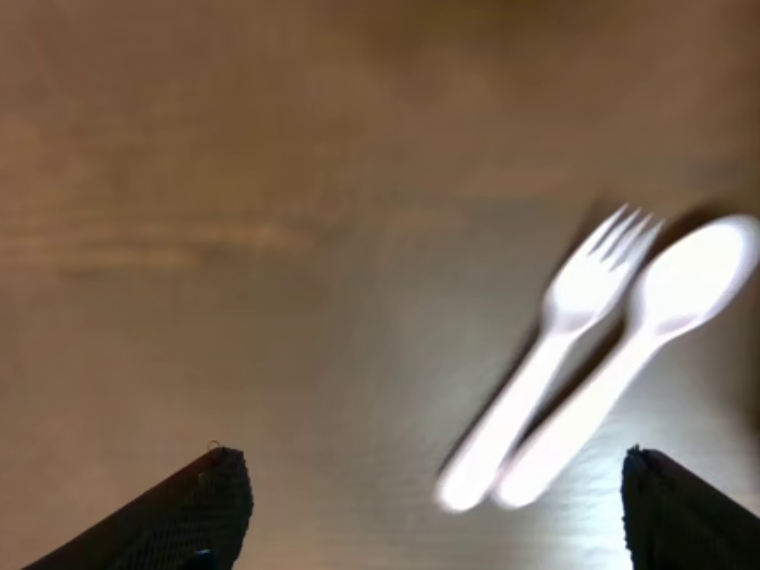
Tool tip moves 10 inches along its heading. Still short of the white plastic spoon afterwards? Answer yes or no.
Answer:
No
Tool tip moves 2 inches along its heading. Still short of the white plastic fork afterwards? Answer yes or no.
Answer:
Yes
Side of the white plastic fork with respect to the end effector: left or right?
Answer:
right
How far left or right of the fingertips is the white plastic spoon (inches)? Digits only. Use signs: + is right.
Answer:
+3.8
